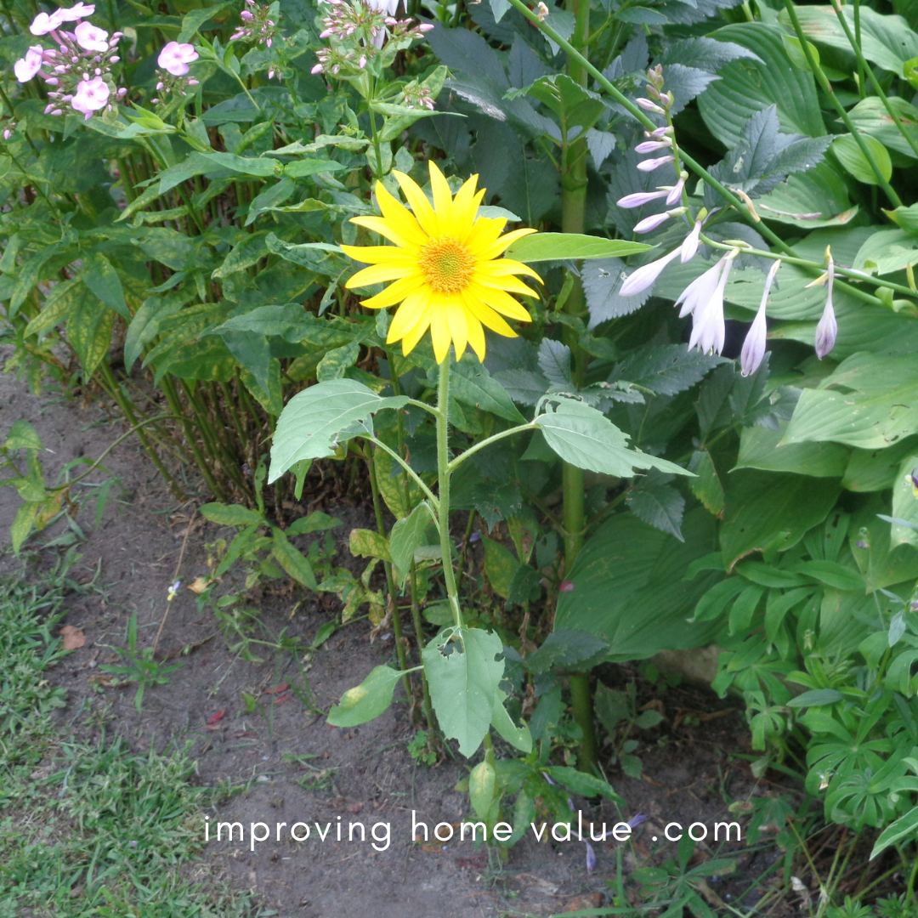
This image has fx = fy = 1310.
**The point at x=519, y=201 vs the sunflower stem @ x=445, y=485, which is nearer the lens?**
The sunflower stem @ x=445, y=485 is in front.

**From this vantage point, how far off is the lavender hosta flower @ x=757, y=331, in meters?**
I'd estimate 0.807 m.

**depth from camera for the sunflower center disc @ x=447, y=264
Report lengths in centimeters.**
Roughly 73.5 cm.

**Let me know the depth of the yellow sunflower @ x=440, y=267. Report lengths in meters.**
It's about 0.737 m away.

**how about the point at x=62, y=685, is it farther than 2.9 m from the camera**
No.

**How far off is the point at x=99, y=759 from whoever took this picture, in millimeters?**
Around 1174 mm.

